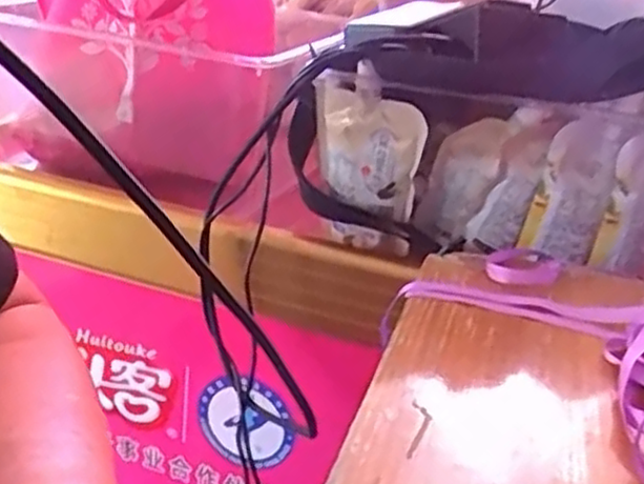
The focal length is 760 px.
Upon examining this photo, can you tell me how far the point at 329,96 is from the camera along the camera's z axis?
23.19 inches

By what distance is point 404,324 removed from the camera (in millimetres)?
431

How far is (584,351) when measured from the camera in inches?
15.92

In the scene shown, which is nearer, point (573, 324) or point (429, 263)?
point (573, 324)

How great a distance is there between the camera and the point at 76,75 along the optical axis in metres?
0.66

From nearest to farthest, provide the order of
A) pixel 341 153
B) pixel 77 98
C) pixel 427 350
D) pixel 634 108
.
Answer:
pixel 427 350 < pixel 634 108 < pixel 341 153 < pixel 77 98

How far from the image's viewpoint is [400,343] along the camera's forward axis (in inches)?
16.01

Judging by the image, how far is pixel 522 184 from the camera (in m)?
0.57

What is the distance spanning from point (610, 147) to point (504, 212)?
0.09m

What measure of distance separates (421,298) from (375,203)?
0.15m

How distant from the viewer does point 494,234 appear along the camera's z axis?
0.58m

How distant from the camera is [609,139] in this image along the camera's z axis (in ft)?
1.79

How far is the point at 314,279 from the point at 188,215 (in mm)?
108

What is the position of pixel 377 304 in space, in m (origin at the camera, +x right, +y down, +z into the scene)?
(0.040, 0.045, 0.554)

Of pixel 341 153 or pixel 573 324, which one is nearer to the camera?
pixel 573 324

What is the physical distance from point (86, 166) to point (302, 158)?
0.683 feet

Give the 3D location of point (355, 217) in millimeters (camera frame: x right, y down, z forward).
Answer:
(26, -19, 589)

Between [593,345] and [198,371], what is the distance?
360 mm

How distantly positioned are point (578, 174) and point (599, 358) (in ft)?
0.61

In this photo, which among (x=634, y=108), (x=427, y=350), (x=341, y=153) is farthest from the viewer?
(x=341, y=153)

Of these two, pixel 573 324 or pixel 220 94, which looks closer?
pixel 573 324

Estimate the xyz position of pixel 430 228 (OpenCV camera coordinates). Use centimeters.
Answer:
(8.7, -1.0, 61.2)

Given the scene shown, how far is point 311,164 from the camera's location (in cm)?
61.7
